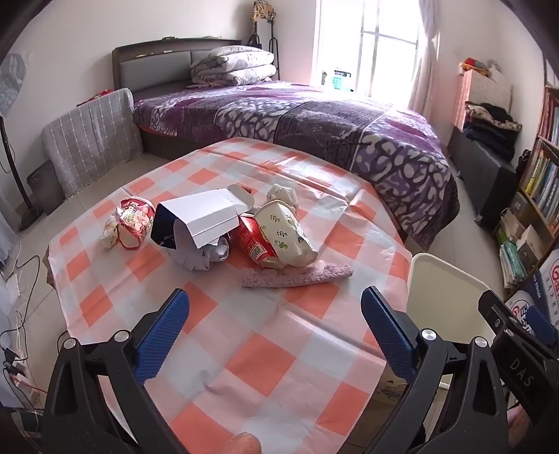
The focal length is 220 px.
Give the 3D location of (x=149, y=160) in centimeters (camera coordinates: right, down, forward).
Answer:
(-80.5, -45.2, 115.9)

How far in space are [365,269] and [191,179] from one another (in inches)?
15.78

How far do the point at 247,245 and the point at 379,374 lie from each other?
0.759 feet

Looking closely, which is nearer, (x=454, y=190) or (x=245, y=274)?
(x=245, y=274)

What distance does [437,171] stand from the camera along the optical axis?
432mm

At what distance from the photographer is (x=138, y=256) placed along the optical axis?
29.2 centimetres

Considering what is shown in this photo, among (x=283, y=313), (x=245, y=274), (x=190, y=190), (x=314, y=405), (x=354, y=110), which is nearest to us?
(x=314, y=405)

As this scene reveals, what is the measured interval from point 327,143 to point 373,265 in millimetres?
400

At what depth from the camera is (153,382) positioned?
163 millimetres

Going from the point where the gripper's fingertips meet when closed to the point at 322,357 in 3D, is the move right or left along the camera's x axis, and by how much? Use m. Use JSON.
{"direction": "right", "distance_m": 0.052}

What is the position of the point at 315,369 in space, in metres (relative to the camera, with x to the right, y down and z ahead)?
(0.043, 0.146, 0.192)

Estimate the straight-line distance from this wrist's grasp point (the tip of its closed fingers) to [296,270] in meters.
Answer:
0.149

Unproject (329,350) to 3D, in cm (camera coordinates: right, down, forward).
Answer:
(6.1, 13.2, 20.8)

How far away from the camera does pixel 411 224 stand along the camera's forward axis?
1.539 ft

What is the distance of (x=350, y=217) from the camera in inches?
14.32

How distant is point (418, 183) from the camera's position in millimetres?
448

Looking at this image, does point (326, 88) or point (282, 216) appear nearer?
point (282, 216)

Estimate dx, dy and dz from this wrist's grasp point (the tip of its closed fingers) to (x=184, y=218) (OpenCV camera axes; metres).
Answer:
(-0.092, -0.047, 0.076)

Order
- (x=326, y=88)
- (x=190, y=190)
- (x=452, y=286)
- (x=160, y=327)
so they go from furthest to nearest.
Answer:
(x=326, y=88) → (x=190, y=190) → (x=452, y=286) → (x=160, y=327)

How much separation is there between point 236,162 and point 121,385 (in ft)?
1.662

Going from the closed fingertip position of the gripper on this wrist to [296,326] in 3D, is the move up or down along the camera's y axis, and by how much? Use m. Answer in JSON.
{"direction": "down", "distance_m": 0.074}

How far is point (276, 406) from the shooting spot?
16.2 centimetres

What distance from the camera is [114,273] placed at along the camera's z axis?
0.859 feet

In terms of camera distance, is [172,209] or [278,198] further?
[278,198]

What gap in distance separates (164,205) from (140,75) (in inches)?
71.29

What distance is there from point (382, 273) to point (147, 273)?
34.3cm

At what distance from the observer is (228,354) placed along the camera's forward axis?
0.662 ft
